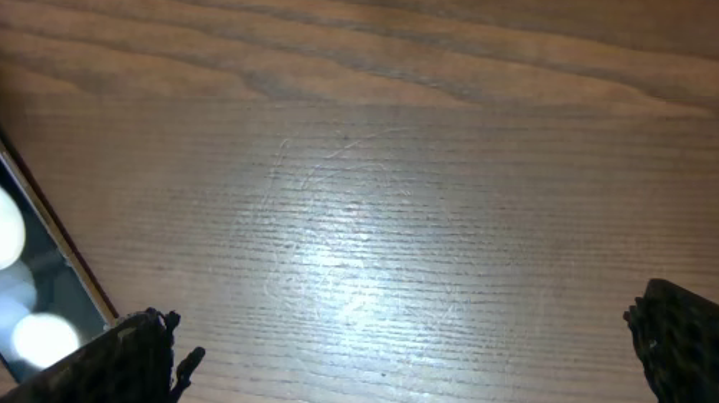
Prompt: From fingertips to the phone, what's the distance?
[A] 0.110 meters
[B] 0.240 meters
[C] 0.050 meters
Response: B

